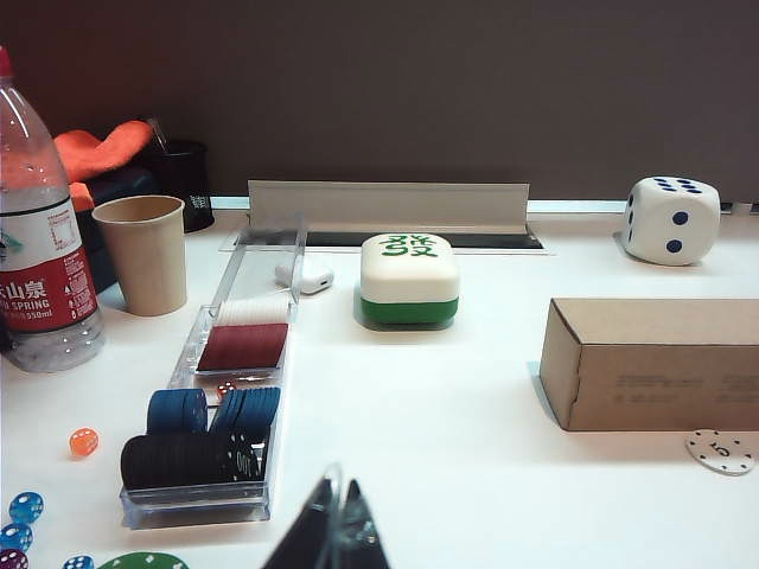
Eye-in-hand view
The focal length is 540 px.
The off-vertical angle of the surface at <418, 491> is 90 deg.
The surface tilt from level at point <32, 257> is 87 deg.
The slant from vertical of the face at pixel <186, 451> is 65 deg.
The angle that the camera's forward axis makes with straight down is 64 deg.
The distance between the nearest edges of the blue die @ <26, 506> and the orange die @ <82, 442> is 3.6 cm.
